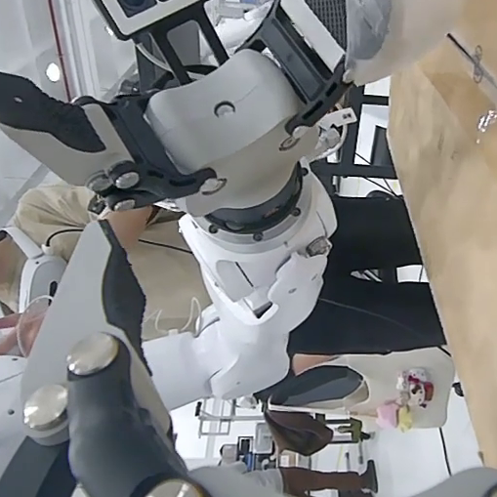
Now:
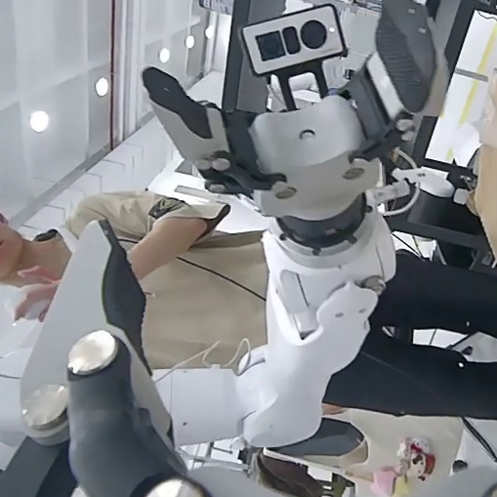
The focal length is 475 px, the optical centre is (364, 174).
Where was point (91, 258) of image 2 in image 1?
on the gripper
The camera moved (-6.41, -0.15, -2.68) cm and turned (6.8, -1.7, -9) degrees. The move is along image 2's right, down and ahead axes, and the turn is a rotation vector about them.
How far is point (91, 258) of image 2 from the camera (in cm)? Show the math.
Same point in image 1: it moves with the camera, so can't triangulate
Estimated depth ≈ 9.9 cm
